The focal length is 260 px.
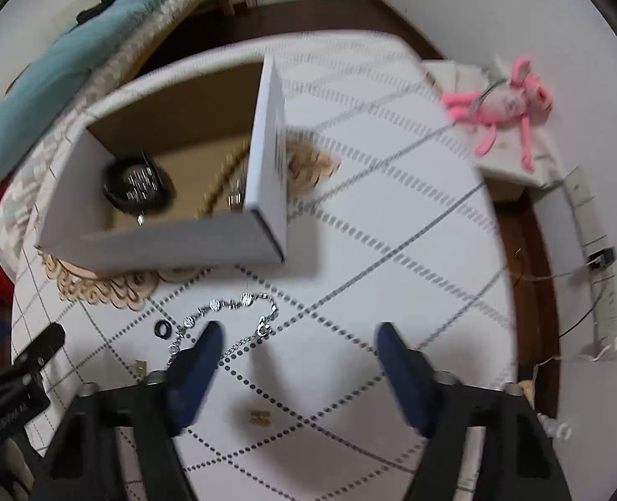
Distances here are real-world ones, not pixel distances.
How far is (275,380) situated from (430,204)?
0.148 m

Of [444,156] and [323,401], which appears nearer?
[323,401]

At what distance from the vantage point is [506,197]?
1.692 ft

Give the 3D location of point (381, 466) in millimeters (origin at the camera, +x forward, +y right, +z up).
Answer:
(109, 45, -127)

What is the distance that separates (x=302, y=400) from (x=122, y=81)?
74.5 centimetres

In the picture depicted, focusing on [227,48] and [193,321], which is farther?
[227,48]

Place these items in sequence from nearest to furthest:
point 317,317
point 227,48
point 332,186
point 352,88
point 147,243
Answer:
point 147,243
point 317,317
point 332,186
point 352,88
point 227,48

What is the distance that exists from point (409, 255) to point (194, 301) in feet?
0.452

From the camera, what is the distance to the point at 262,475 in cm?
11.2

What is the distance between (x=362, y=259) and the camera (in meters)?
0.152

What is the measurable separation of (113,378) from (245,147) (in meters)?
0.205

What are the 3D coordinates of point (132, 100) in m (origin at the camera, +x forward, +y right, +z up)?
(0.137, -0.131, 0.115)

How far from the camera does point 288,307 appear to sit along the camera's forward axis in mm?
147

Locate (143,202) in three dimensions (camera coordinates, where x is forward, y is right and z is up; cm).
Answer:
(16.4, -12.4, 3.8)

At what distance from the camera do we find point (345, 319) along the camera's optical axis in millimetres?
142

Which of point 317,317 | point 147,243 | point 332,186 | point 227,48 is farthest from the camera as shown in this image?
point 227,48

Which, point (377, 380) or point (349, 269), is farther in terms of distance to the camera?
point (349, 269)

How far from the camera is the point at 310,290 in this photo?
149 mm

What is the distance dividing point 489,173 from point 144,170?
23.53 inches

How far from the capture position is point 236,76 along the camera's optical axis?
13.9 centimetres

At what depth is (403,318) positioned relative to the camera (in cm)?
13.8

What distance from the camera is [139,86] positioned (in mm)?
260

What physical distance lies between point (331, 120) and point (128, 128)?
0.171 meters
